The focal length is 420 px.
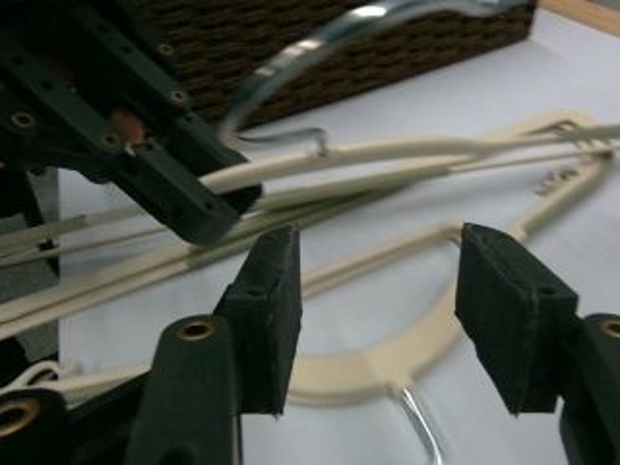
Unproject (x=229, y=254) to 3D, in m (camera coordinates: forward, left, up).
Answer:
(0.253, 0.047, -0.013)

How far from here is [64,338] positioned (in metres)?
0.233

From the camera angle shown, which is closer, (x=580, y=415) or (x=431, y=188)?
(x=580, y=415)

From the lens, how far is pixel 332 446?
0.171 meters

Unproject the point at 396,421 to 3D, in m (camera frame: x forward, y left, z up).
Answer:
(0.173, -0.036, -0.079)

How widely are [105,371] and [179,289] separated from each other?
0.180ft

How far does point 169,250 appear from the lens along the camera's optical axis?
0.256m

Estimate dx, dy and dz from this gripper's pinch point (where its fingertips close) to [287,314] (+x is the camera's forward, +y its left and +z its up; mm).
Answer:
(-26, 22, -10)

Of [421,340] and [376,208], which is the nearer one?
[421,340]

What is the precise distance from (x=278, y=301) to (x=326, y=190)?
192 millimetres

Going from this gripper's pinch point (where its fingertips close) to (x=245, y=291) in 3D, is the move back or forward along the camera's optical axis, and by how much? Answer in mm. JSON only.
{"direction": "back", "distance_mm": 36}

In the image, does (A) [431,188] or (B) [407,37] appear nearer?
(A) [431,188]

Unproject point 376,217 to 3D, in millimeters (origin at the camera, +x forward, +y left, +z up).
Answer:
(257, -42, 9)

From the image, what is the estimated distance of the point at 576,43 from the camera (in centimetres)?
36.9

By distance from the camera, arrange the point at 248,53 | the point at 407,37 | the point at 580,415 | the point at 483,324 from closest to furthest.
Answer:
the point at 580,415 < the point at 483,324 < the point at 248,53 < the point at 407,37

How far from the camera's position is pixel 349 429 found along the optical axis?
0.175m

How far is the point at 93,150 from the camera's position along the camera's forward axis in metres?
0.134

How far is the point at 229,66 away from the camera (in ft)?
1.005

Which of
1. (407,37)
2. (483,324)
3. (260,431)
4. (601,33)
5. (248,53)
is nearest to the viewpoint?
(483,324)

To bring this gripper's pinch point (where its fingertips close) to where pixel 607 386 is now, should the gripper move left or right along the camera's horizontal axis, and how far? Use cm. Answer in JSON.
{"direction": "right", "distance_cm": 2.3}

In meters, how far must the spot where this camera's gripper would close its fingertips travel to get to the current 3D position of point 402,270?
0.121

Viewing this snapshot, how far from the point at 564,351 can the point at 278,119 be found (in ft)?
1.024

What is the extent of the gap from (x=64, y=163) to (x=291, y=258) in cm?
8.7

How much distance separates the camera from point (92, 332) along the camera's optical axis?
0.232 meters

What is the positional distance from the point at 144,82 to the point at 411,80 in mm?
268

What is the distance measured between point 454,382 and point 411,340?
26 mm

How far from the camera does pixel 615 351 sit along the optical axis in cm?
5.9
